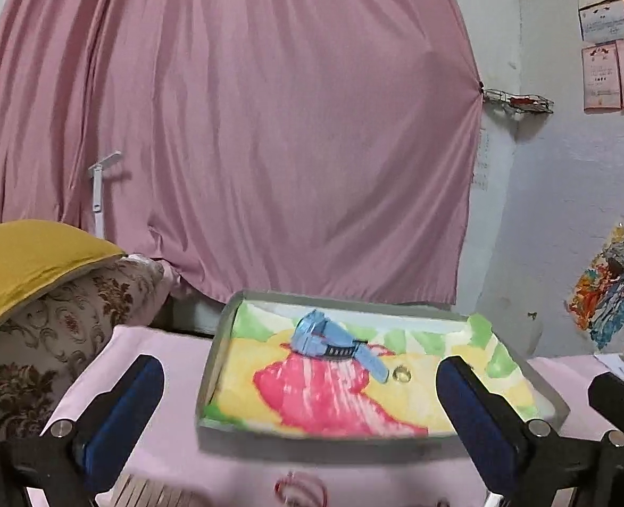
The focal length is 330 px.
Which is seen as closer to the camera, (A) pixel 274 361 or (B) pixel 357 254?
(A) pixel 274 361

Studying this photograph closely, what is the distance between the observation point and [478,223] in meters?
1.333

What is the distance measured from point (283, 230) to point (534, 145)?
1.147m

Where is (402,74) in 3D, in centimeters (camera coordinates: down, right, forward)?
(-68.6, 35.2, 109.0)

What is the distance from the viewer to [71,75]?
0.932 metres

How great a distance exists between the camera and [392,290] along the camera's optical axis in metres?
1.342

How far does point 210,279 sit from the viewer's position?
127.7 centimetres

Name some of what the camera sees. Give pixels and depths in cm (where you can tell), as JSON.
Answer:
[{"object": "pink curtain", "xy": [225, 134], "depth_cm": 114.8}, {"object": "red cord", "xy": [305, 491]}, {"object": "small silver ring", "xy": [402, 373]}, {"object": "blue watch", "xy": [326, 339], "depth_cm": 33.5}, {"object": "metal tray", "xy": [208, 373], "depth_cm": 24.1}]

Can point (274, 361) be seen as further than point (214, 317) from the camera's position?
No

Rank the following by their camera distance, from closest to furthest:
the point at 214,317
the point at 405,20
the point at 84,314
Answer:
the point at 84,314
the point at 405,20
the point at 214,317

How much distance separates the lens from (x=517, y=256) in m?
1.218

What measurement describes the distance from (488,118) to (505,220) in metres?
0.468

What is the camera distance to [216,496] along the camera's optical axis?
161 millimetres

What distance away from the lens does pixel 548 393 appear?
0.264 m

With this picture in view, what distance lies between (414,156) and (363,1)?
2.214 ft

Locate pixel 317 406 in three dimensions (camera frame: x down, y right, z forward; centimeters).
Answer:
(13.1, 0.5, 26.0)

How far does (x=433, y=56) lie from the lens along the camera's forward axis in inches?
41.65

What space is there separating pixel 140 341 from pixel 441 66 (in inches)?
52.72
